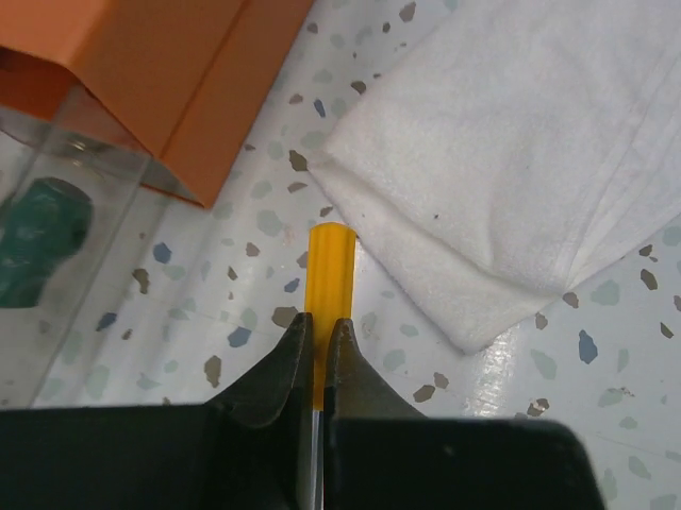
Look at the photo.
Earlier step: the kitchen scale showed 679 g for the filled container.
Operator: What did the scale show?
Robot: 679 g
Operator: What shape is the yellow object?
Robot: It is long and thin, like a stick.
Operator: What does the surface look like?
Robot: It is a pale, speckled terrazzo-style surface with gray, brown and blue flecks.
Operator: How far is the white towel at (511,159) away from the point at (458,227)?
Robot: 59 millimeters.
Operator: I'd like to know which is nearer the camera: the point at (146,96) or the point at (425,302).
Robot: The point at (146,96).
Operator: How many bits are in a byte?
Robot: Eight bits
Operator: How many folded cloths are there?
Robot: Just one.
